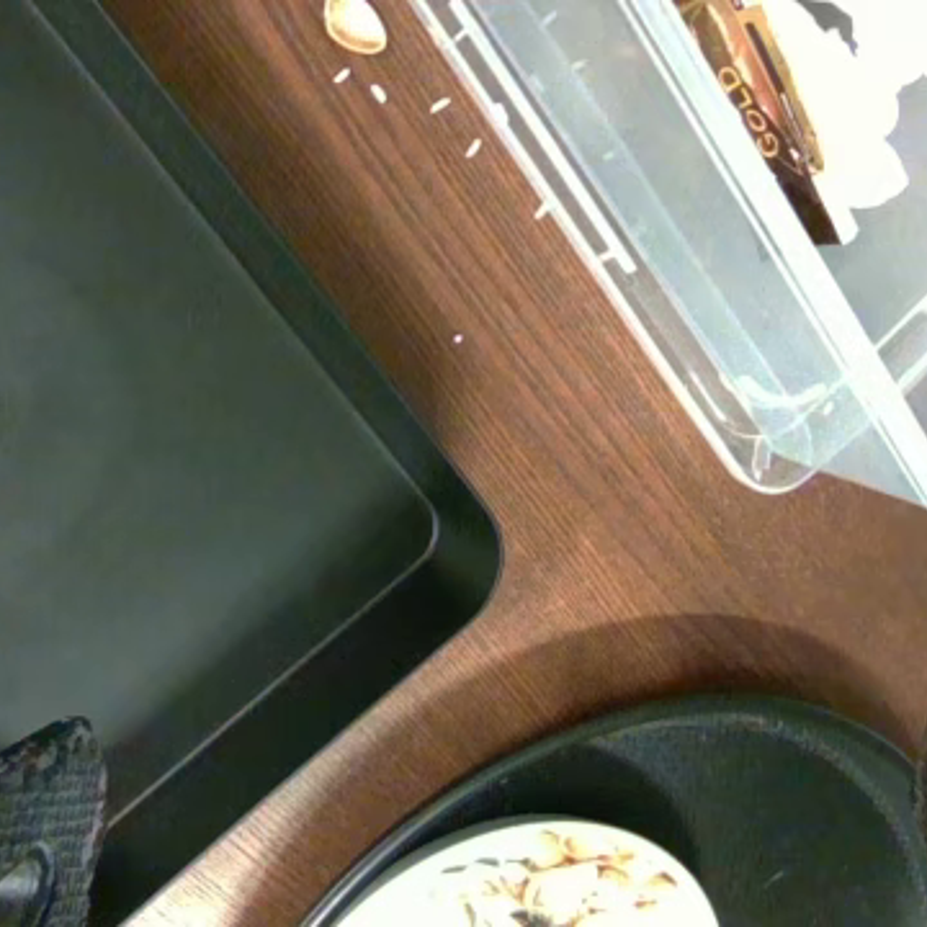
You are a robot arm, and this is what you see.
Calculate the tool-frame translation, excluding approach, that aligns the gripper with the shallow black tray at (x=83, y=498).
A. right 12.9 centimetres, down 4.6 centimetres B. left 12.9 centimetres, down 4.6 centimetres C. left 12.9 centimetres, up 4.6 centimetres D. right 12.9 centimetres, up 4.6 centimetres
B.
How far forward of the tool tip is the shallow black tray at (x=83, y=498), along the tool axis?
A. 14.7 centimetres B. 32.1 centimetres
A.
